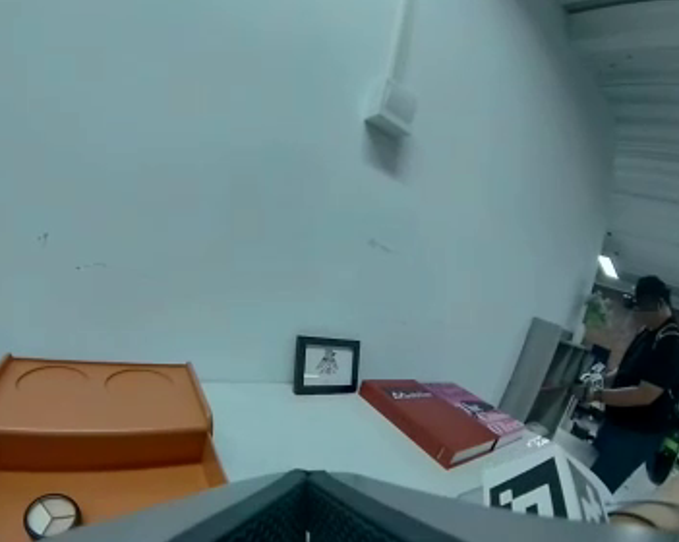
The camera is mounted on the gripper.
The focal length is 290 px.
what is distance between the spot at pixel x=184, y=523 and the orange box at pixel x=89, y=405
Measure in inches. Leave out the unit. 10.8
Of the two, the spot at pixel x=399, y=523 and the orange box at pixel x=89, y=405, which one is farther back? orange box at pixel x=89, y=405
I need to know: is the spot at pixel x=252, y=159 over 9.8 inches from the camera? Yes
What is the distance between the spot at pixel x=451, y=140 and the spot at pixel x=86, y=523, measured point to point, in inches? Leave out the unit. 36.2
Next: the spot at pixel x=368, y=320 or the spot at pixel x=515, y=490, which is closer to the camera? spot at pixel x=515, y=490
